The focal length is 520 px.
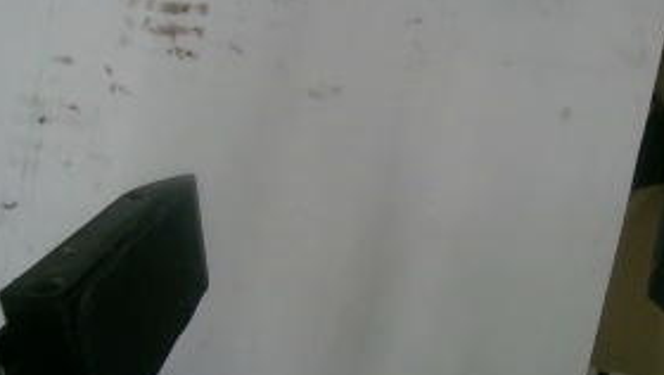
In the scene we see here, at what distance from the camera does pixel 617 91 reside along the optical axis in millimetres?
242

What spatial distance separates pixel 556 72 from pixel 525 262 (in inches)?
3.78

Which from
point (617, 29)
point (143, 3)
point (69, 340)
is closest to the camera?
point (69, 340)

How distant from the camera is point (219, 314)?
271 mm

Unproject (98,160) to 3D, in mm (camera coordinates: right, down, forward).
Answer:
(-117, -14, 269)

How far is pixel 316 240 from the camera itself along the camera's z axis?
26.3cm

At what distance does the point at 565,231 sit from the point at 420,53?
11.5 cm

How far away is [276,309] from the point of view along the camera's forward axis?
0.27 metres

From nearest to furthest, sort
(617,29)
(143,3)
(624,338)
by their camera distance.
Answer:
(617,29), (143,3), (624,338)

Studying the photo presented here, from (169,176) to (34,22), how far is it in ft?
0.33

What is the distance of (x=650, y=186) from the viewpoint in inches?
16.97

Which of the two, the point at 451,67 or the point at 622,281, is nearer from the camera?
the point at 451,67

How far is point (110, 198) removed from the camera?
0.888 ft

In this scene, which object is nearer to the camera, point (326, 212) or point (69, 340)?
point (69, 340)

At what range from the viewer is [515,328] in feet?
0.84

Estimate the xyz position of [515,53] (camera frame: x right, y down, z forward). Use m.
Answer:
(0.091, -0.066, 0.245)

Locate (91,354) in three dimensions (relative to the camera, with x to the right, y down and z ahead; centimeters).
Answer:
(-2.9, 2.1, 6.7)

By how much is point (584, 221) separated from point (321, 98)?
145 mm

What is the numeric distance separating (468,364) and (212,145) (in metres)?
0.17

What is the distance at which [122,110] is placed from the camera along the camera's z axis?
0.27 m

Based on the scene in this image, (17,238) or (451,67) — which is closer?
(451,67)

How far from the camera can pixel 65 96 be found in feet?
0.88

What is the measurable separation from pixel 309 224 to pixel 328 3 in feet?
0.36
